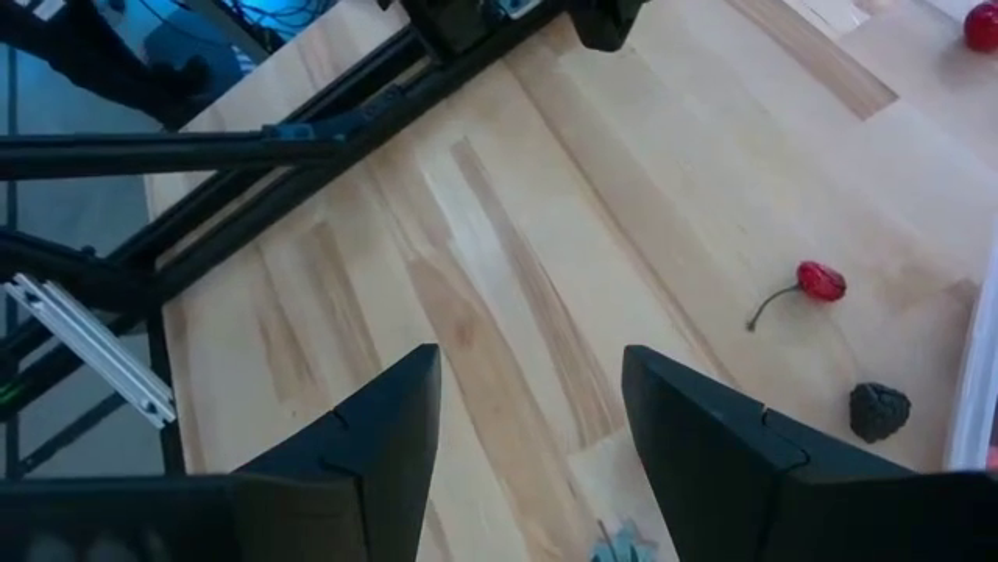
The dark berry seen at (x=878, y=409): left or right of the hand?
The dark berry seen at (x=878, y=409)? right.
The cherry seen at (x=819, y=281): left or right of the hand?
The cherry seen at (x=819, y=281)? right.
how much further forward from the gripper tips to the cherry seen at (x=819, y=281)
I'd say 13.8 centimetres.
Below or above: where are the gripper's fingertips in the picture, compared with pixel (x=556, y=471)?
In the picture, the gripper's fingertips are above pixel (x=556, y=471).
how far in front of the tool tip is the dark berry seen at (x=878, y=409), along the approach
9.6 centimetres along the approach axis.
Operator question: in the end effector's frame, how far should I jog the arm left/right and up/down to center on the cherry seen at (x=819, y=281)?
The gripper should go 14.9 centimetres right and 3.2 centimetres down.
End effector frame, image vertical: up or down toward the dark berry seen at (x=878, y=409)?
That's a move down.
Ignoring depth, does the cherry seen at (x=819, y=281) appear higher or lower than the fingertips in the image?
The cherry seen at (x=819, y=281) is higher in the image.
